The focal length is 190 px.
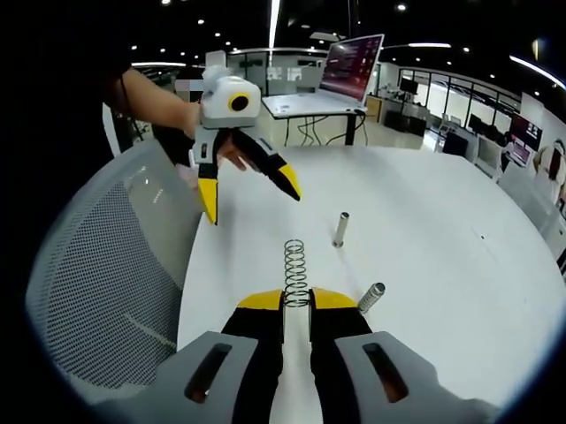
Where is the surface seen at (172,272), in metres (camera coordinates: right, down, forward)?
(-0.171, 0.094, 0.223)

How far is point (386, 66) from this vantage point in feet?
13.39

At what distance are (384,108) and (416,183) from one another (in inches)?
190.68

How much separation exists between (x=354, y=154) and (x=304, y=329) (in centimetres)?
52.7

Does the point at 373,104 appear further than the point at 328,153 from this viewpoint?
Yes

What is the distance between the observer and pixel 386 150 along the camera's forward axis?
24.15 inches

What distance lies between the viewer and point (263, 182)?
0.41 m

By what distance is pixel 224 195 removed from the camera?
37.2cm

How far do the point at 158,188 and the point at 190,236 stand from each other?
97mm

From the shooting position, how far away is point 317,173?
448mm

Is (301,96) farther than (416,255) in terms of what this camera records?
Yes

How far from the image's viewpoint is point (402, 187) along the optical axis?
407 mm

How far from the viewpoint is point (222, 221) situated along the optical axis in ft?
1.02

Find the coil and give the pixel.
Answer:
(294, 266)

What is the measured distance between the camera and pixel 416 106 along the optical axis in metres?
3.73

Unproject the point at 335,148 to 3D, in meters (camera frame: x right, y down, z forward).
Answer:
(0.149, -0.198, 0.589)

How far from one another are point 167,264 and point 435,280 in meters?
0.40

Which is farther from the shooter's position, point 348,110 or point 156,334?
point 348,110
